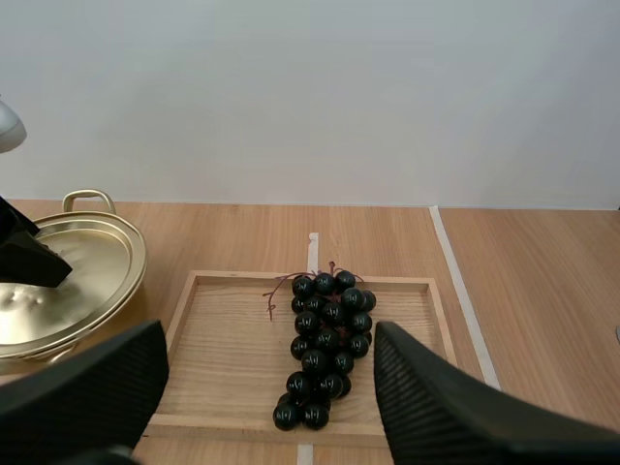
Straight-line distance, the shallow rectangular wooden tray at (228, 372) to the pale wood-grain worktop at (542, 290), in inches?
roughly 13 in

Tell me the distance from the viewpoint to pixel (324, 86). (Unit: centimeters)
roughly 41 cm

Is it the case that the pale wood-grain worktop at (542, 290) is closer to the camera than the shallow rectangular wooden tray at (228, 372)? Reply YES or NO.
NO

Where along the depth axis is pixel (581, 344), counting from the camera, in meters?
roughly 0.36 m

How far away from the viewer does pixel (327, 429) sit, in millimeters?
roughly 282 mm

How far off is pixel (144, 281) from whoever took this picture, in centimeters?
roughly 42 cm

